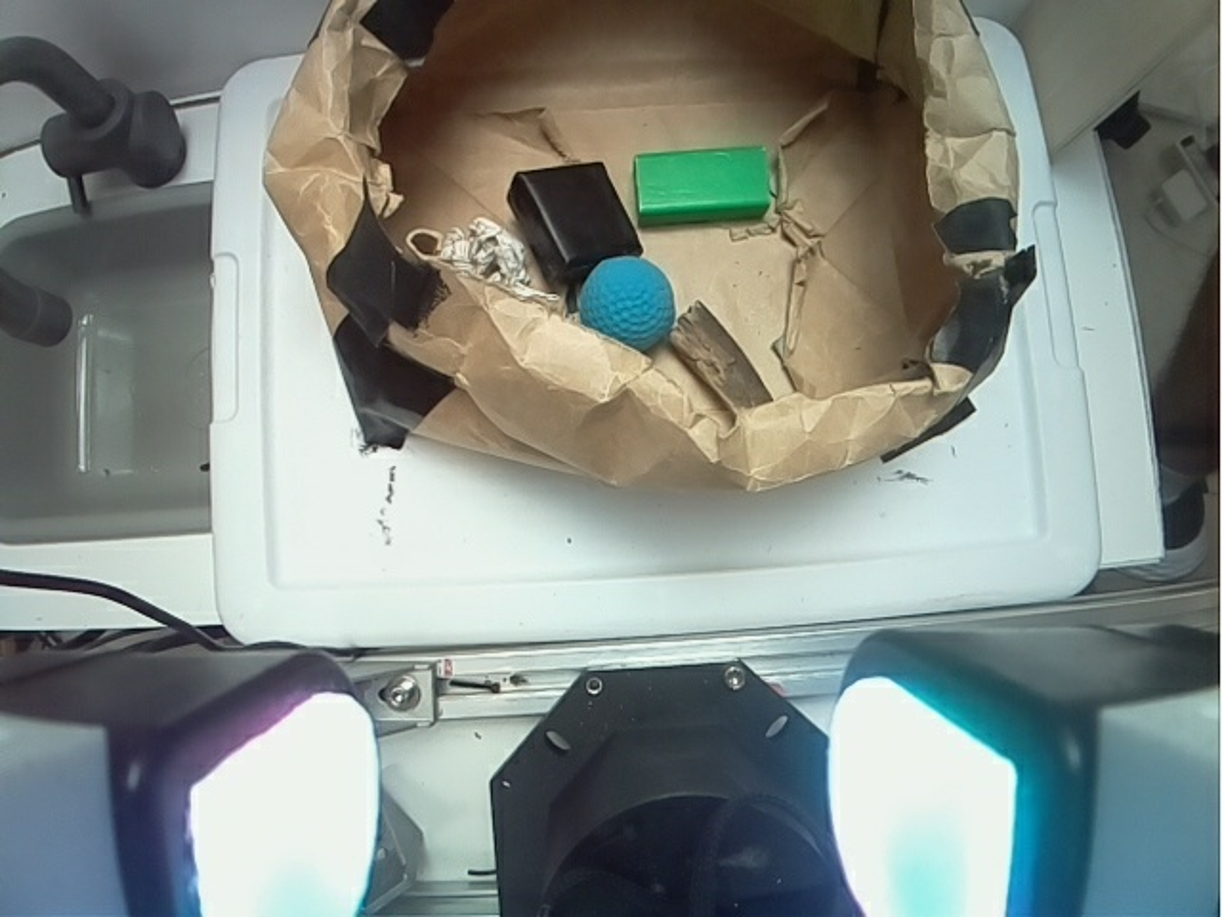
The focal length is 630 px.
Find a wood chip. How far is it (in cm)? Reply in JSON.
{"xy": [722, 358], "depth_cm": 28.2}
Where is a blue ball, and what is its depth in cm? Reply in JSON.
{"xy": [627, 300], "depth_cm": 26.1}
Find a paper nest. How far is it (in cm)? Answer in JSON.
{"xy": [571, 381], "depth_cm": 18.7}
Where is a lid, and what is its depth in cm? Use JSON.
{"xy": [631, 554], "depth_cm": 29.1}
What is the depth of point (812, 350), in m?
0.289
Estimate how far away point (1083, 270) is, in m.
0.299
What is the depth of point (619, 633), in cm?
28.8
